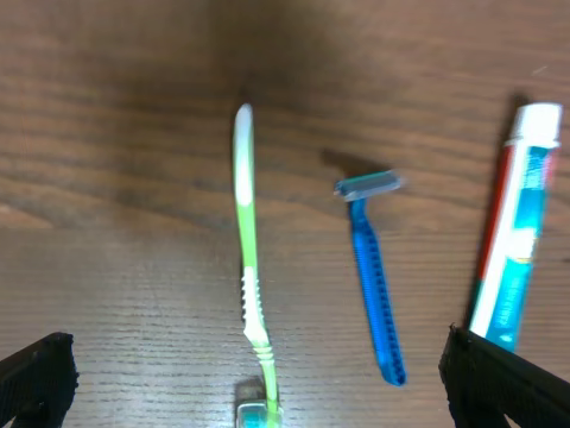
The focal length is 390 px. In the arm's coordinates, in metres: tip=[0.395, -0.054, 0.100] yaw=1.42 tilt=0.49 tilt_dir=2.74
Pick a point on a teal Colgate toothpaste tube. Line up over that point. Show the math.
Teal Colgate toothpaste tube: pixel (515, 225)
Going straight down, the gripper lands at: (221, 283)
Gap right in the picture ≈ 0.154 m
Gap up in the picture ≈ 0.032 m
Picture right, in the arm's axes = (cos(yaw), sin(yaw)) = (cos(1.42), sin(1.42)) = (0.150, 0.989)
Picture up, in the arm's axes = (-sin(yaw), cos(yaw)) = (-0.989, 0.150)
Move = gap right * picture right + gap up * picture up = 0.154 * (0.150, 0.989) + 0.032 * (-0.989, 0.150) = (-0.009, 0.157) m
Target = tip + move = (0.395, -0.054) + (-0.009, 0.157) = (0.386, 0.103) m
Length of the move = sqrt((-0.009)^2 + 0.157^2) = 0.157 m
Lined up already (within 0.02 m)? 0.157 >= 0.02, so no
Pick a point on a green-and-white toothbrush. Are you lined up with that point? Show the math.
Green-and-white toothbrush: pixel (265, 410)
Going straight down, the gripper lands at: (221, 283)
Gap right in the picture ≈ 0.024 m
Gap up in the picture ≈ -0.066 m
Picture right, in the arm's axes = (cos(yaw), sin(yaw)) = (cos(1.42), sin(1.42)) = (0.150, 0.989)
Picture up, in the arm's axes = (-sin(yaw), cos(yaw)) = (-0.989, 0.150)
Move = gap right * picture right + gap up * picture up = 0.024 * (0.150, 0.989) + (-0.066) * (-0.989, 0.150) = (0.069, 0.014) m
Target = tip + move = (0.395, -0.054) + (0.069, 0.014) = (0.464, -0.040) m
Length of the move = sqrt(0.069^2 + 0.014^2) = 0.070 m
Lined up (within 0.02 m)? 0.070 >= 0.02, so no
